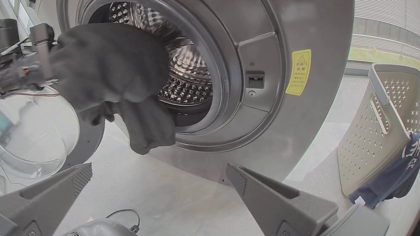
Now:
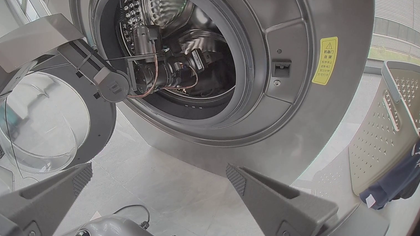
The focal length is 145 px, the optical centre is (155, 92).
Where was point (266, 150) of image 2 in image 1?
[248, 156]
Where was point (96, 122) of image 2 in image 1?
[85, 128]
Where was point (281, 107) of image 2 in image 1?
[259, 116]
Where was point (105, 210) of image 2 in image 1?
[97, 214]
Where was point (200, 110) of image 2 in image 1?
[186, 116]
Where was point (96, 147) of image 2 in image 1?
[85, 153]
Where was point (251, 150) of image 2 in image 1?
[234, 156]
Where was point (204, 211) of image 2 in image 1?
[193, 214]
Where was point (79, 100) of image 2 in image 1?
[67, 106]
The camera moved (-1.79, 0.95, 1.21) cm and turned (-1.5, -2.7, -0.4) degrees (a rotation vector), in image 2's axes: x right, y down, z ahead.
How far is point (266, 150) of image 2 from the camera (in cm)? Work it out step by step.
Same point in image 1: (248, 156)
Lens distortion: too large to triangulate
Estimated depth ≈ 22.1 cm
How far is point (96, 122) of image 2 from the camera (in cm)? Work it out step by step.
Same point in image 1: (85, 128)
Lens distortion: too large to triangulate
Estimated depth ≈ 41.3 cm
